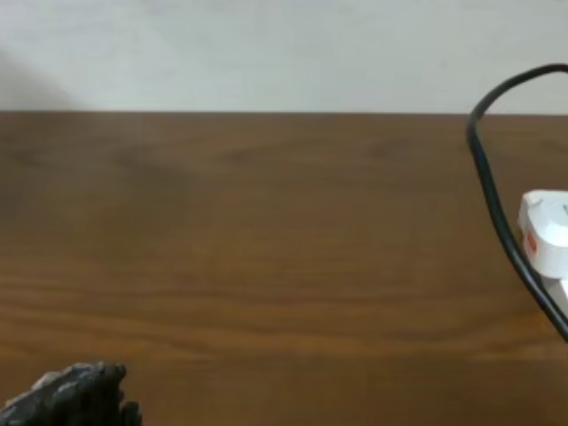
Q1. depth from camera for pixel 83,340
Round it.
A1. From the viewpoint of this photo, pixel 83,340 is 35 cm away.

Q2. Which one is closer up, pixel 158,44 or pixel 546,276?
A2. Depth-wise, of pixel 158,44 and pixel 546,276, the nearer is pixel 546,276.

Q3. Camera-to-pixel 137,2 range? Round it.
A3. Pixel 137,2 appears at a camera distance of 57 cm.

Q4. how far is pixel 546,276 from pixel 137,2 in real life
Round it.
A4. The real-world distance between pixel 137,2 and pixel 546,276 is approximately 45 cm.

